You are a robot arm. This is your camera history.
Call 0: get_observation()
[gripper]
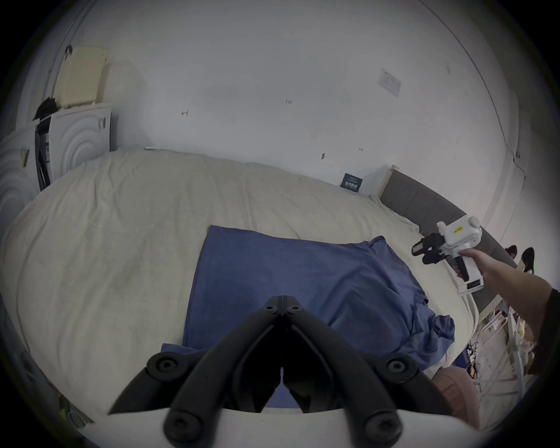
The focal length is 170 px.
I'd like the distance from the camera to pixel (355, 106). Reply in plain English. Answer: I'd estimate 0.894 m.
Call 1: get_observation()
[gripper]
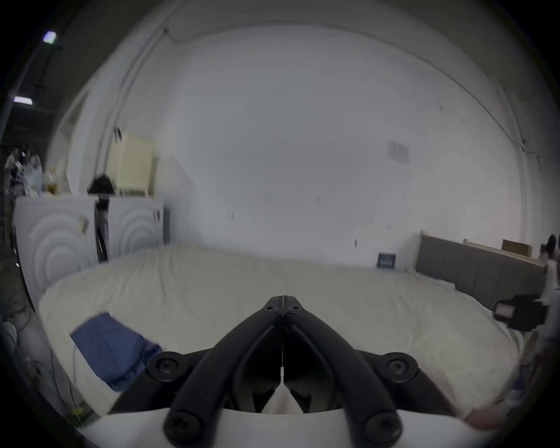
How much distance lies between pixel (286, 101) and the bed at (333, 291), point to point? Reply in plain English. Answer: About 1.452 m, straight-line.
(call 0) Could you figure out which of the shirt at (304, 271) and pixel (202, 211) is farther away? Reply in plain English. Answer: It would be pixel (202, 211).
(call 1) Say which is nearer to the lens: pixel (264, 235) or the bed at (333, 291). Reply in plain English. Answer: The bed at (333, 291), it seems.
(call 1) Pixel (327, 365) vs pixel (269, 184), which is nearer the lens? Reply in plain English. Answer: Closer: pixel (327, 365)
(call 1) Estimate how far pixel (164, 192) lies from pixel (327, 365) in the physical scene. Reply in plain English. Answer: I get 1.737 m.
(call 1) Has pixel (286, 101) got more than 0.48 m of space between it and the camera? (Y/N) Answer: Y
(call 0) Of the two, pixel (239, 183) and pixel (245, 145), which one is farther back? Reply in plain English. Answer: Pixel (245, 145) is farther.
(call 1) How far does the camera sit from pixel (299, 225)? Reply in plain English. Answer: Depth: 1.223 m.
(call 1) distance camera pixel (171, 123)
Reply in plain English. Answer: Maybe 1.272 m.
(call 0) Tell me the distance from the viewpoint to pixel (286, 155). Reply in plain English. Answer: It's roughly 1.057 m from the lens.
